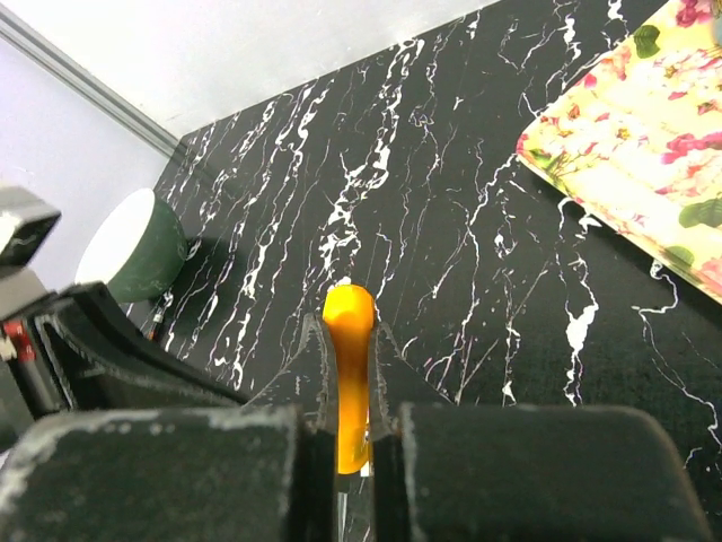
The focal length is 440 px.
Camera distance of the point at column 493, row 206? Answer in cm. Use a full sentence.
Answer: The distance from the camera to the point at column 493, row 206 is 32.1 cm.
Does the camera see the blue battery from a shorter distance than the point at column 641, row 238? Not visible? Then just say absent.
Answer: absent
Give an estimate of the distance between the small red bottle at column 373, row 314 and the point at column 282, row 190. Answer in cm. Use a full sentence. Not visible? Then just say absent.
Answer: absent
Check which of the point at column 280, row 90 and the point at column 652, row 200 is farther from the camera. Use a full sentence.
Answer: Ranking the point at column 280, row 90 and the point at column 652, row 200 by depth, the farther comes out as the point at column 280, row 90.
Along the viewing direction, how far away is the floral mat? Answer in cm. Use a full sentence. Not visible? Then just say absent.
Answer: Looking through the camera, the floral mat is about 27.7 cm away.
